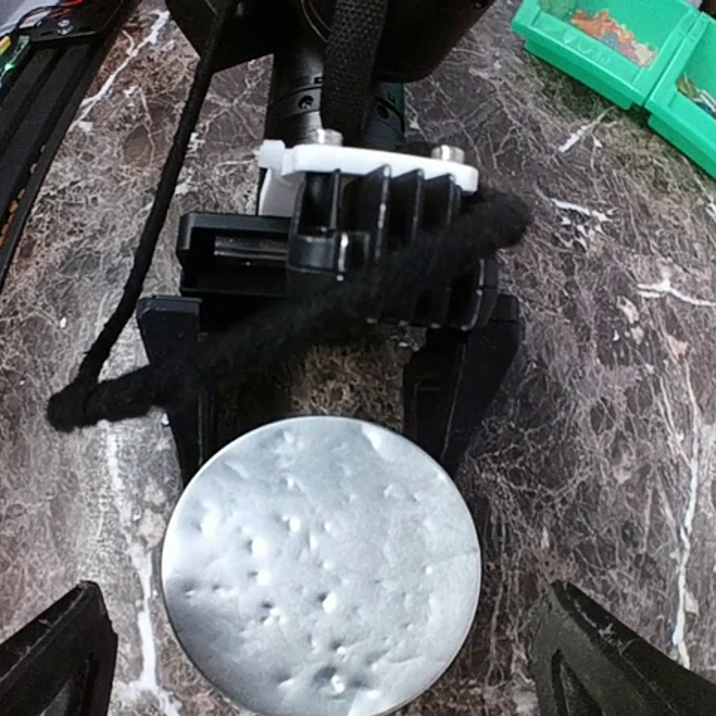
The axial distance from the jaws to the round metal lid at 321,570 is 0.9 in.
